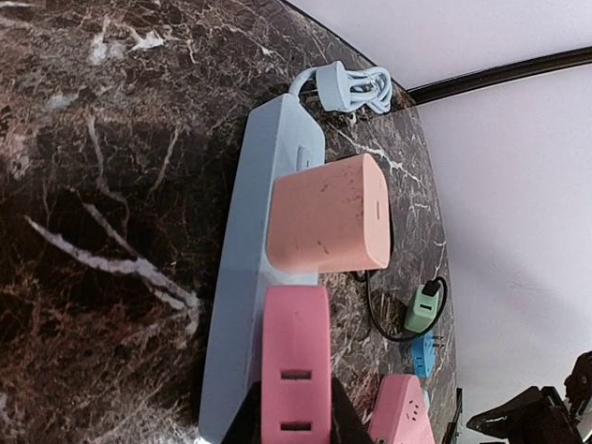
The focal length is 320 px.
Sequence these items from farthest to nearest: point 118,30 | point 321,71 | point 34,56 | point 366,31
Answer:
point 366,31
point 321,71
point 118,30
point 34,56

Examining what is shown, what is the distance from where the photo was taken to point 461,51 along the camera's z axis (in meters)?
0.459

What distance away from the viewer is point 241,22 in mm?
184

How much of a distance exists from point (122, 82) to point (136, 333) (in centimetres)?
10.3

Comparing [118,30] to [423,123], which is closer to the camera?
[118,30]

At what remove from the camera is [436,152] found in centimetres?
66.1

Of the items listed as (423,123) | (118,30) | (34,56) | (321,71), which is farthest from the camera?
(423,123)

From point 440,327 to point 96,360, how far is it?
0.528m

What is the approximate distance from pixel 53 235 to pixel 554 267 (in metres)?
0.789

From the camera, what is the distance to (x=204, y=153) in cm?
14.8

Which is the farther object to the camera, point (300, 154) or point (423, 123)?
point (423, 123)

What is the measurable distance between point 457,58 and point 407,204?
0.326 m

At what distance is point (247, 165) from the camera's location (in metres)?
0.147

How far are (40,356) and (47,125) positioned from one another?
0.080m

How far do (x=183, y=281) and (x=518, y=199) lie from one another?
690mm

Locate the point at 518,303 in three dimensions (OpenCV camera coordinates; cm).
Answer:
(50.2, 18.1, 58.9)

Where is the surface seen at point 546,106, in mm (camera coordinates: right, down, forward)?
(532, -244, 507)

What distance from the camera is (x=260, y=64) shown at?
0.639ft

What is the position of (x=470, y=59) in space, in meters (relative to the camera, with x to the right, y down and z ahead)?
(0.333, -0.307, 0.494)

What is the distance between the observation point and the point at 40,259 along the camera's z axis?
0.082 metres

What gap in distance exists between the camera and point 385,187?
0.128m

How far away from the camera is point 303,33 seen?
0.253m

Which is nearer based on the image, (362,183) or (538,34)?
(362,183)
